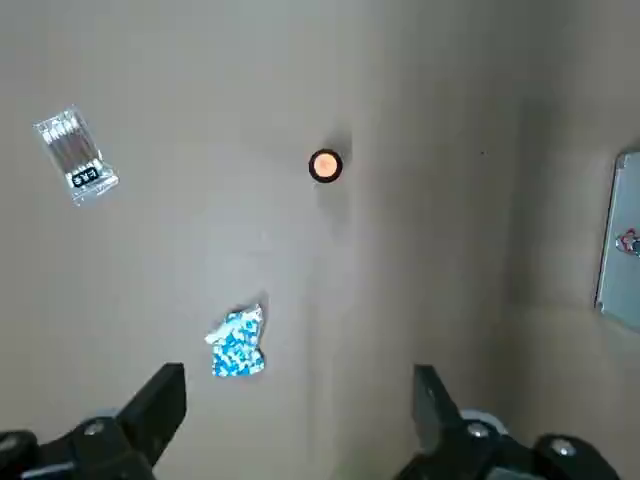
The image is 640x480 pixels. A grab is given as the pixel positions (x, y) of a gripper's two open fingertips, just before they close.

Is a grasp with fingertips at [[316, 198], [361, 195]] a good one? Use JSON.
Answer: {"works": false, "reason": "misses"}

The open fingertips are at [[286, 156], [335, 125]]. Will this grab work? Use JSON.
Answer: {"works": false, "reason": "misses"}

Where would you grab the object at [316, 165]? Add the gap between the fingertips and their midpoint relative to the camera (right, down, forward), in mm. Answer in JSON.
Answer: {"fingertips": [[302, 163], [349, 171]], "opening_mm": 64, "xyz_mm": [6, -106, 525]}

